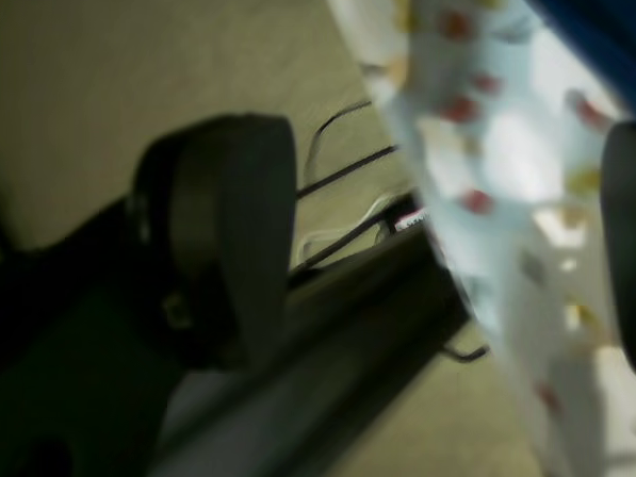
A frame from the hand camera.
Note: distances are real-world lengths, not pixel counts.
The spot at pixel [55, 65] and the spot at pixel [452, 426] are one hundred seventeen centimetres apart.
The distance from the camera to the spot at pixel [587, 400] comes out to seventeen centimetres.
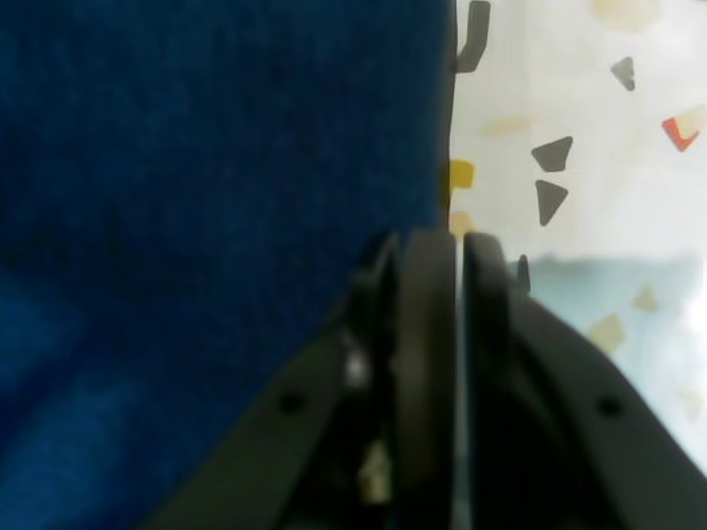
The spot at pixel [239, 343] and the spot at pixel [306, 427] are nine centimetres apart.
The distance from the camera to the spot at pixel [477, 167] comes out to seventeen centimetres.
